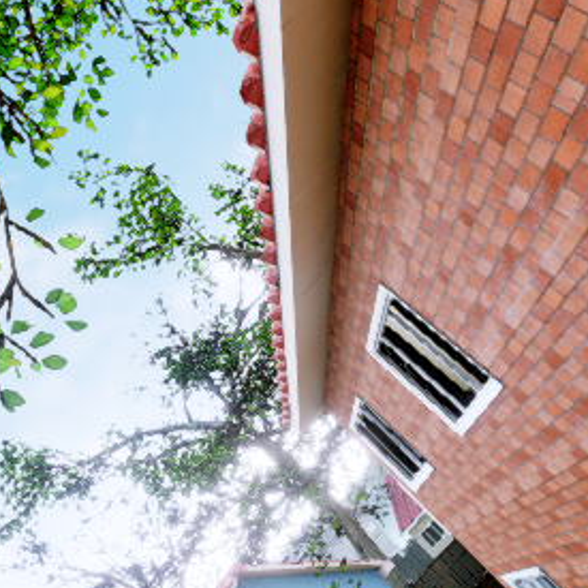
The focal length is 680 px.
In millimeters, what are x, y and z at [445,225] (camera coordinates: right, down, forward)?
(1118, -549, 5145)

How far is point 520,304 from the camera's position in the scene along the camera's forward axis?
5210 mm

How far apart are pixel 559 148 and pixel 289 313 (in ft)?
14.3

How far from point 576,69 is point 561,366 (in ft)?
9.23

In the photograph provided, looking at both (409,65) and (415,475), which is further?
(415,475)

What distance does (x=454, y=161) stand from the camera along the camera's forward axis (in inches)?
176

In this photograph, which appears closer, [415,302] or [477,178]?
[477,178]

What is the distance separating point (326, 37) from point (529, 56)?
1256 millimetres

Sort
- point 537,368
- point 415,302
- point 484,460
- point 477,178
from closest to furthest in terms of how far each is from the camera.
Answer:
point 477,178
point 537,368
point 415,302
point 484,460

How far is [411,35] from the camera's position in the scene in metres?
3.82

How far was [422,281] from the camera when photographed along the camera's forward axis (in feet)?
20.1

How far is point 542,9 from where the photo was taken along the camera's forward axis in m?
3.06

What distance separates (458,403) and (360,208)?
9.16 ft

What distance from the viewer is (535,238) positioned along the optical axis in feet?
14.6

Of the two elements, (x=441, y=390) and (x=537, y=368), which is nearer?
(x=537, y=368)

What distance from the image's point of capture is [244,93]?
440cm

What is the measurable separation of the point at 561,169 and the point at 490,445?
183 inches

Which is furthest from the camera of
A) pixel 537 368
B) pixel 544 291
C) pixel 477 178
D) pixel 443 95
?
pixel 537 368

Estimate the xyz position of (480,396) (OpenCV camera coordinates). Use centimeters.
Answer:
(178, 90, 709)

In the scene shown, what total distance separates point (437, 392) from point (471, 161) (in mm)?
4507

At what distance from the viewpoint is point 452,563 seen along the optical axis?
3004 cm

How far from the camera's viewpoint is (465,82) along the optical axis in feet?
12.5

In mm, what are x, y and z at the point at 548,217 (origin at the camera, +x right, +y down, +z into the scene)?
(1520, -499, 4199)
